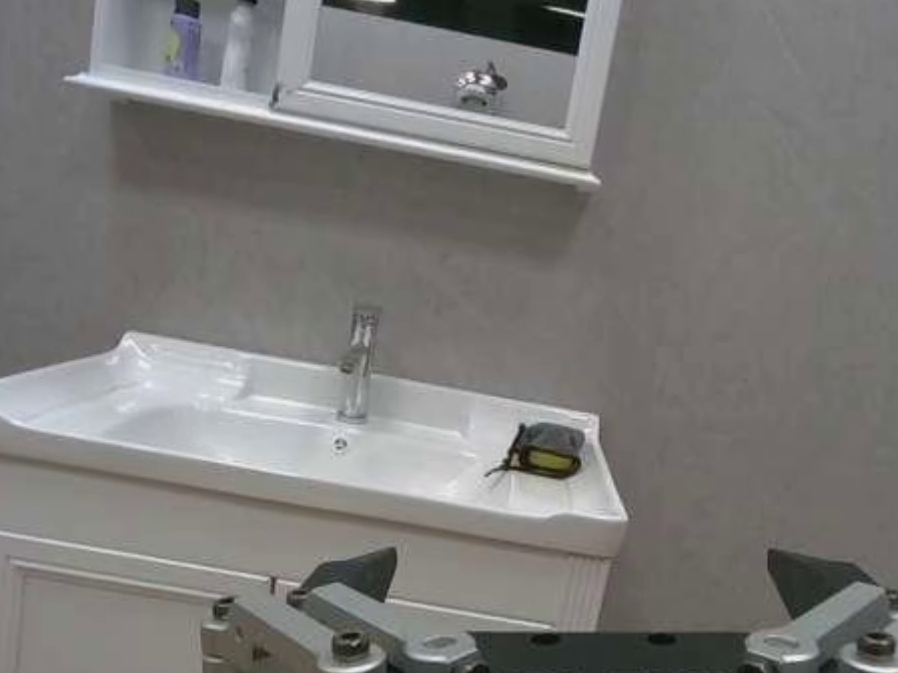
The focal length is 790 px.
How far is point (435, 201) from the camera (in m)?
1.29
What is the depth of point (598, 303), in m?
1.32
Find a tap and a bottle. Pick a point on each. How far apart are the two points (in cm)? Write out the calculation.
Tap: pixel (357, 359), depth ≈ 124.1 cm
Bottle: pixel (237, 57), depth ≈ 119.5 cm
Offset in the image plane ≈ 49.7 cm
Depth offset = 124.1 - 119.5 = 4.6 cm
Straight-line distance = sqrt(offset in the image plane^2 + depth offset^2) = sqrt(49.7^2 + 4.6^2) = 49.9 cm
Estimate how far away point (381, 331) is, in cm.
132.3
